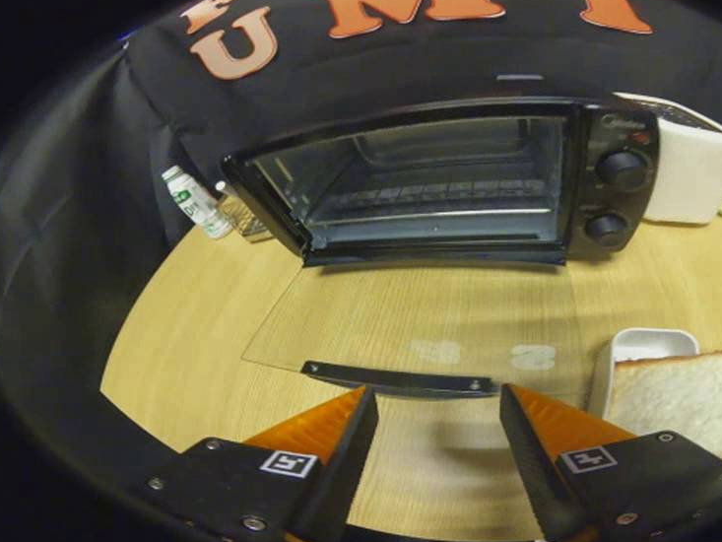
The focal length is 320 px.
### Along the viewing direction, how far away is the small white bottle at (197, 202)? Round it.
about 26 inches

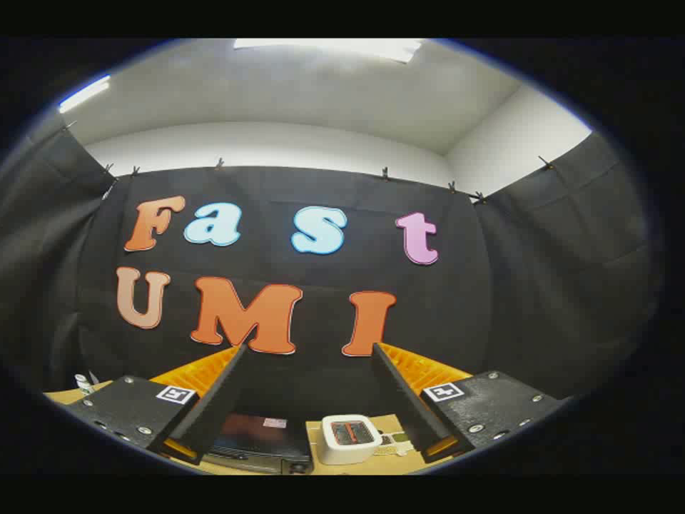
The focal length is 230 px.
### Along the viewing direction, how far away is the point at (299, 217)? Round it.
about 33 inches

